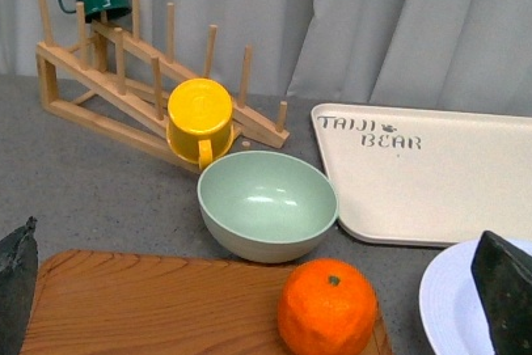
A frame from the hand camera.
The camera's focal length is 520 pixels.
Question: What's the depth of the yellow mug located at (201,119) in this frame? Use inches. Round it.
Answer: Its depth is about 21 in.

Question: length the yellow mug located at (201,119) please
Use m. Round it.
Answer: About 0.10 m, I think.

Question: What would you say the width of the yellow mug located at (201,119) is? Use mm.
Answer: I'd put it at 68 mm.

